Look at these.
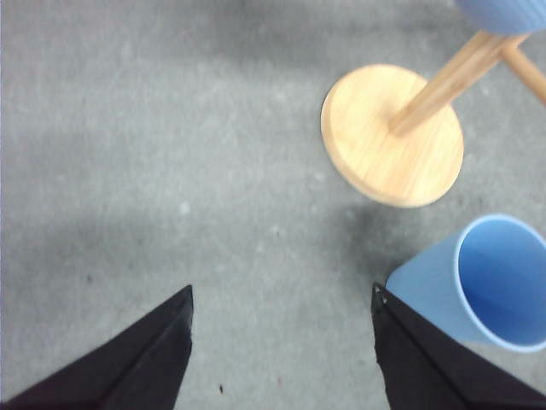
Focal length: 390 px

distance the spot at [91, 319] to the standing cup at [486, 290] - 29.6 centimetres.
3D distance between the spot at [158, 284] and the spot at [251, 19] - 27.9 centimetres.
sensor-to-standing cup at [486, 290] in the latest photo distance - 30.4 centimetres.
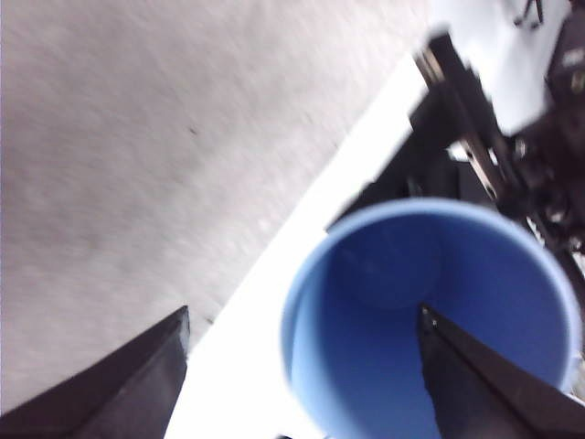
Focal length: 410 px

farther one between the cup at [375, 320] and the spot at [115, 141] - The spot at [115, 141].
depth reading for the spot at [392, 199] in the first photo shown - 36.2 centimetres.
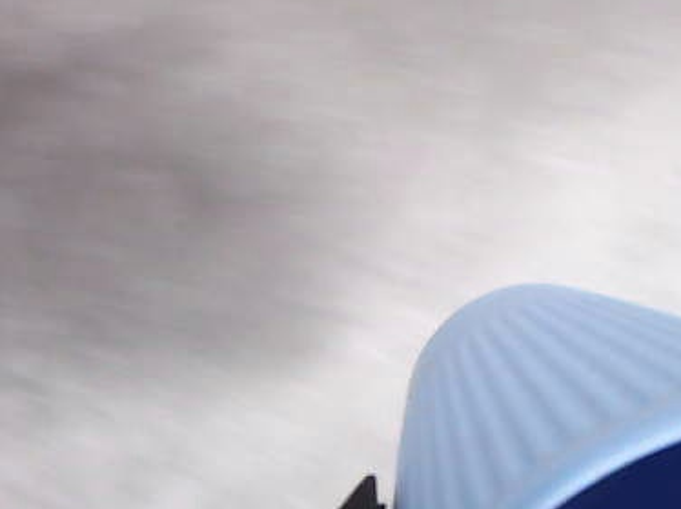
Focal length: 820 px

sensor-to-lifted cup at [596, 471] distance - 8.5 centimetres.
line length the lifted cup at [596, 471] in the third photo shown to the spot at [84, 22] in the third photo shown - 16.5 centimetres.
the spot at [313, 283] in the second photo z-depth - 18.0 centimetres.
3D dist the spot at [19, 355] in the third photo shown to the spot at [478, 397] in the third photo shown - 11.7 centimetres.
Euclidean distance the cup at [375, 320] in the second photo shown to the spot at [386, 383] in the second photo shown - 5.7 centimetres.
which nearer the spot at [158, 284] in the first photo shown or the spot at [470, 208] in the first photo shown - The spot at [158, 284] in the first photo shown.
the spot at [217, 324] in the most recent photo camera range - 22.3 centimetres.
